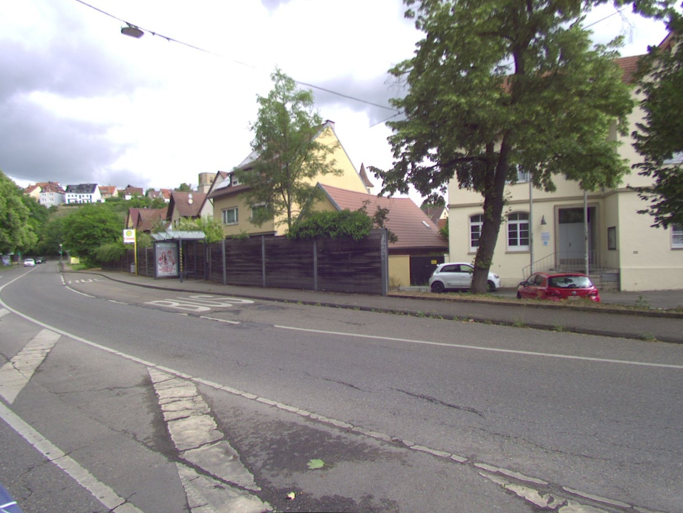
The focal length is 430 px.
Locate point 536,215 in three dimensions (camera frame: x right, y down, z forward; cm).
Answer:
(1053, -218, 2397)

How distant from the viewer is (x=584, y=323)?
837 centimetres

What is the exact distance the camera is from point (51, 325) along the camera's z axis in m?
9.84

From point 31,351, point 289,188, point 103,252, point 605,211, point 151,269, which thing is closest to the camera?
point 31,351

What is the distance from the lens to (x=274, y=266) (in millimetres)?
16971

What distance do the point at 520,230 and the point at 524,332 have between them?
1759 centimetres

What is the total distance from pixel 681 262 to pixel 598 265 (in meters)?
3.49

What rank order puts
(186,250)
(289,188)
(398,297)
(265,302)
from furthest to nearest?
(186,250)
(289,188)
(265,302)
(398,297)

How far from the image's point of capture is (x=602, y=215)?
909 inches

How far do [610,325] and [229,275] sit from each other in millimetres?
14755

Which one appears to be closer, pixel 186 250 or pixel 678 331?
pixel 678 331

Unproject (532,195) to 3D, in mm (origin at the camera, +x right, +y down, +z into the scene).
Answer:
(9263, -2918, 21563)

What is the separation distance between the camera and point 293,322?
9.94 meters

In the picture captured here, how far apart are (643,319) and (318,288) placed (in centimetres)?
935

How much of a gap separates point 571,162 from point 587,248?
39.6 ft

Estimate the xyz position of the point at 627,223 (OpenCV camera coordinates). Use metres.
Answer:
(13.05, -1.47, 20.53)

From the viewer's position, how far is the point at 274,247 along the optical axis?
1694 centimetres

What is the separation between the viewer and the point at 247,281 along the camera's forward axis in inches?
717

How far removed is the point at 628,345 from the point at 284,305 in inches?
338

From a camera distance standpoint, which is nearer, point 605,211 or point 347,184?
point 605,211

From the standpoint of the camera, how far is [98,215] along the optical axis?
1822 inches

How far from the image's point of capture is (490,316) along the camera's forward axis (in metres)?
9.24

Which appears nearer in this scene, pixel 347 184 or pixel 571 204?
pixel 571 204
